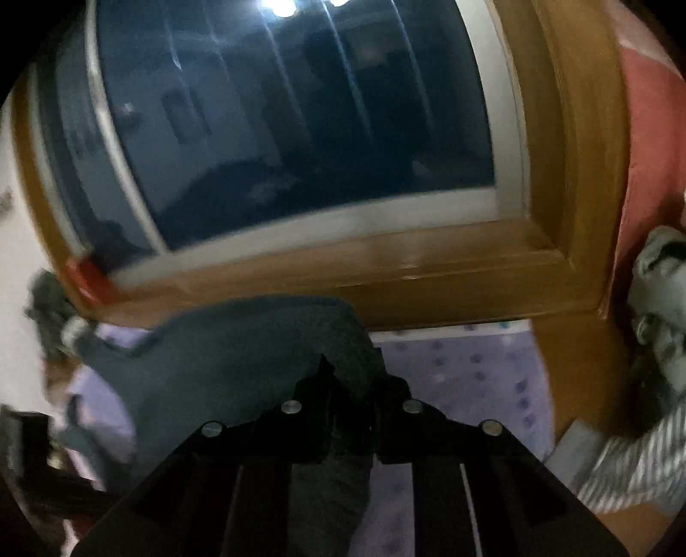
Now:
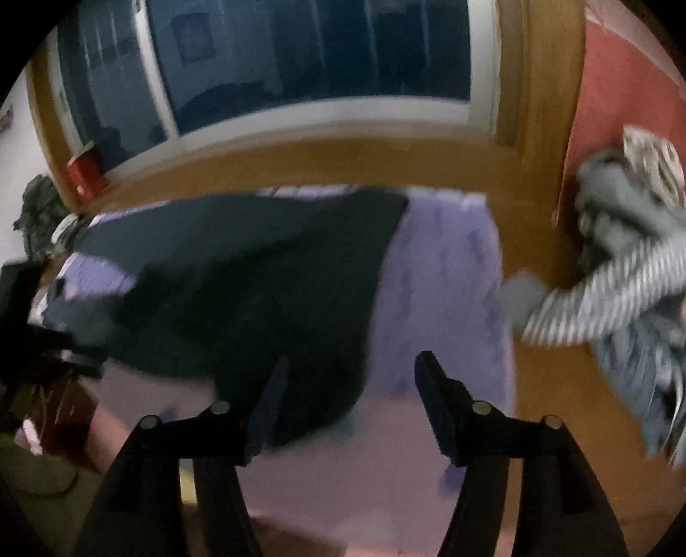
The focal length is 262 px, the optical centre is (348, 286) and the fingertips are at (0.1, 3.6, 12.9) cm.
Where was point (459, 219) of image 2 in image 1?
[503, 364]
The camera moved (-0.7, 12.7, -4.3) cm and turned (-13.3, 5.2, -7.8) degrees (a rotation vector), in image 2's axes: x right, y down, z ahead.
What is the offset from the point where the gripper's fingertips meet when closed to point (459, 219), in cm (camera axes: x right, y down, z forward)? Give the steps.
In image 1: (503, 364)
Lens distortion: too large to triangulate
Estimated depth ≈ 29.5 cm
Right of the camera ≈ 13.8 cm
Down from the camera ≈ -8.3 cm
From the fingertips = (right, down, depth) − fingertips = (13.8, -8.3, 29.5) − (0.1, 3.6, 12.9) = (13.7, -11.9, 16.6) cm
Between the fingers? no
